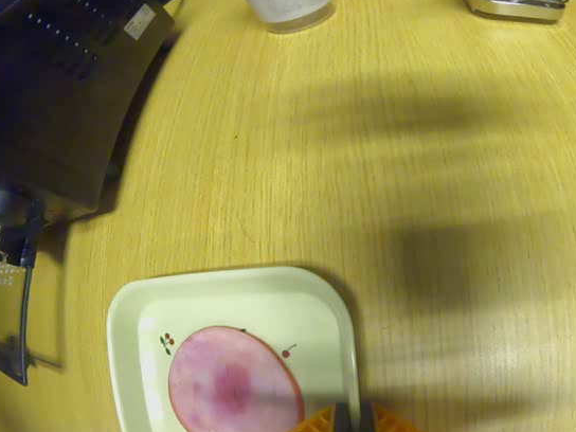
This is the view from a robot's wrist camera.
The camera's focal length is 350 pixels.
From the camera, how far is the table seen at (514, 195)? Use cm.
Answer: 13.4 centimeters
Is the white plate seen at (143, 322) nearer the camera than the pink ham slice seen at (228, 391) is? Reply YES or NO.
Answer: NO
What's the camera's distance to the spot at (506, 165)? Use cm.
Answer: 14.0 centimeters
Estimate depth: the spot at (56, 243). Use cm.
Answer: 28.1 centimeters
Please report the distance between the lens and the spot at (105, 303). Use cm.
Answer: 22.4 centimeters
